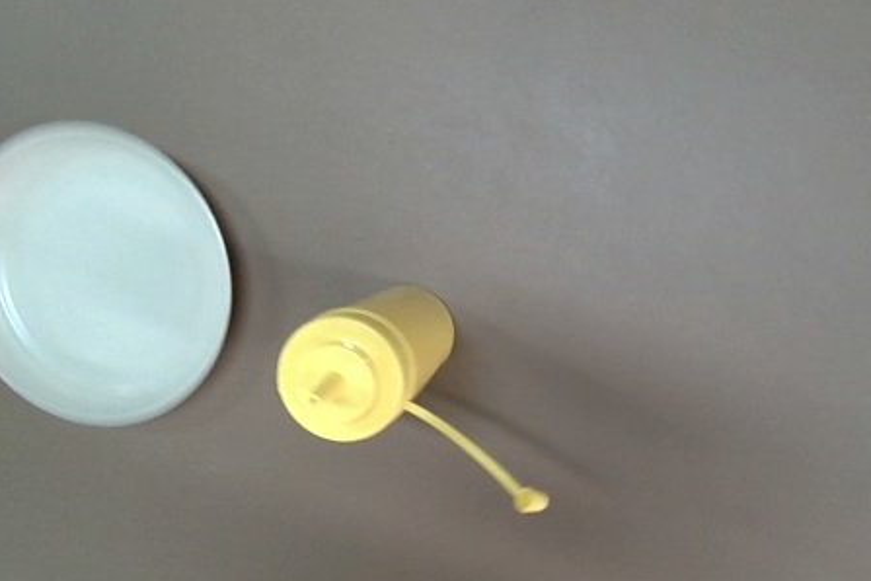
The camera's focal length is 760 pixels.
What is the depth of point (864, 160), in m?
0.474
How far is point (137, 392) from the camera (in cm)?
52.8
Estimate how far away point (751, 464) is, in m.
0.517
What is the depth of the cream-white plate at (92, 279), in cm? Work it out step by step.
Physical size ≈ 20.3 cm
Opposite edges: (90, 123), (90, 424)
Size in pixels = 424 − 123 = 301 px
Depth = focal length × physical size / size in pixels = 760 × 20.3 / 301 = 51.3 cm
